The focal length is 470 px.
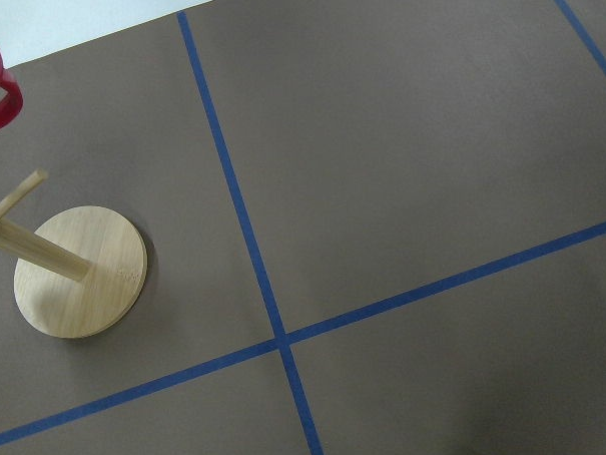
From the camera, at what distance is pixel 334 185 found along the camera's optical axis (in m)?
0.457

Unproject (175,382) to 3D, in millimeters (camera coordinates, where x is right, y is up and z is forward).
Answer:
(-112, -136, 409)

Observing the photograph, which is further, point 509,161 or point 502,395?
point 509,161

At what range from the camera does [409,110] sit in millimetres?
478

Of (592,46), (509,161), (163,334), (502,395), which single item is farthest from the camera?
(592,46)

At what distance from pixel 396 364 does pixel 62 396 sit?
29.6 centimetres

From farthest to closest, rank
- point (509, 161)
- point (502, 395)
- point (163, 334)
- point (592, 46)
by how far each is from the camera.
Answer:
point (592, 46), point (509, 161), point (163, 334), point (502, 395)

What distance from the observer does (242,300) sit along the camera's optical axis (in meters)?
0.428

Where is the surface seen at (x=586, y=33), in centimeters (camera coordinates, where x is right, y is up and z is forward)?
(29.9, 20.5, 49.1)

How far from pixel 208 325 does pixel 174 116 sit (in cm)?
22.6

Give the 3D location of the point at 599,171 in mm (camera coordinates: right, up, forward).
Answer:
(280, 53, 441)

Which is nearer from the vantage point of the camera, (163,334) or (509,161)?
(163,334)

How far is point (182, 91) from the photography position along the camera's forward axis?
506mm

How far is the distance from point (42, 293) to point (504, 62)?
513 mm

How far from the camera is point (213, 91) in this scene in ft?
1.650

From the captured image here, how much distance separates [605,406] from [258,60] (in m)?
0.460

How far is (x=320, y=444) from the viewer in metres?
0.384

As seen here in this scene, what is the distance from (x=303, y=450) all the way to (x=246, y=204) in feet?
0.740

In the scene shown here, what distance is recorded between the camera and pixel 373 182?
0.455 m

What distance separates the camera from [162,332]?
1.390ft

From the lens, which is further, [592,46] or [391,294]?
[592,46]

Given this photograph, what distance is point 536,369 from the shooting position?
1.282 ft

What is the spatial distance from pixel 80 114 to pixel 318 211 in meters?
0.285
